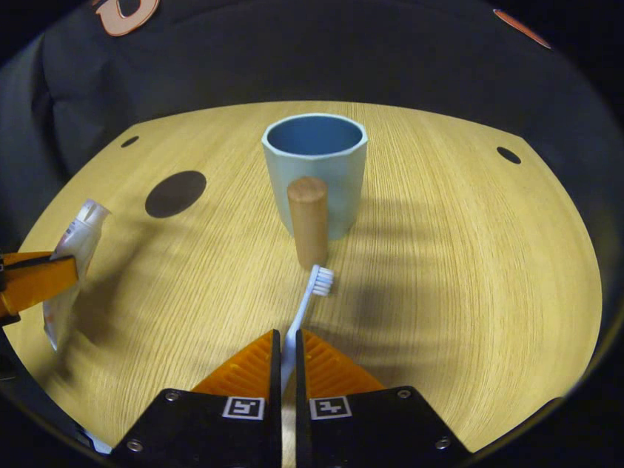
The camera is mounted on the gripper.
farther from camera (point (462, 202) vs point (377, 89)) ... Point (377, 89)
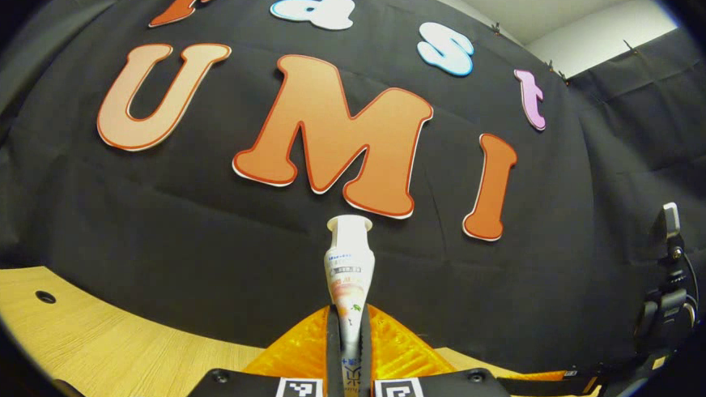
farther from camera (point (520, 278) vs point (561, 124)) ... Point (561, 124)
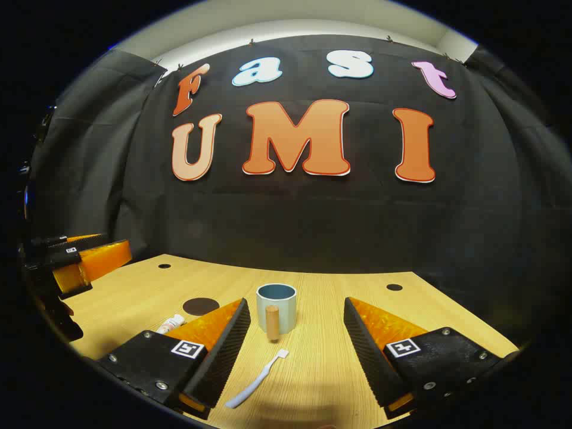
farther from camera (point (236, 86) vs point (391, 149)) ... Point (236, 86)
